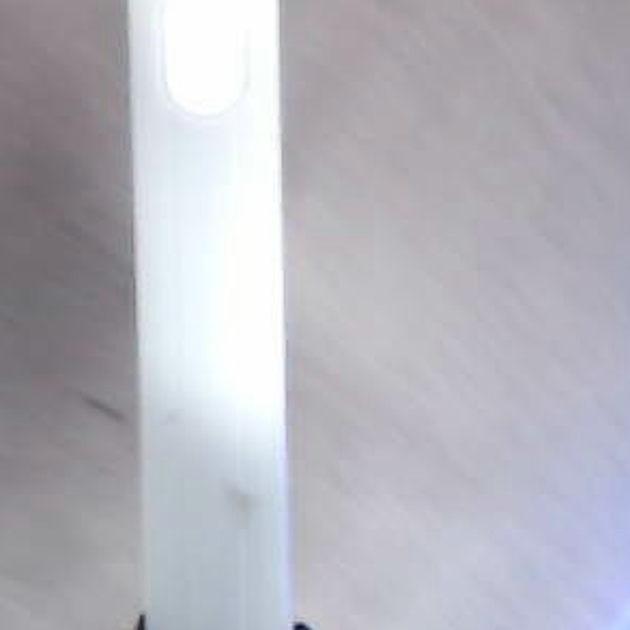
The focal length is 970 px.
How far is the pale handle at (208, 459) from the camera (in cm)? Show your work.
True size: about 1.7 cm
Edges: (143, 461), (287, 458)
Size in the image = sqrt((287 - 143)^2 + (461 - 458)^2) = 144 px
Distance = focal length * true size / size in the image = 970 * 1.7 / 144 = 11.5 cm
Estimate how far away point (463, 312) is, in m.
0.263
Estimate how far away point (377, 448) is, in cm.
26.4
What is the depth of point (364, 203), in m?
0.268
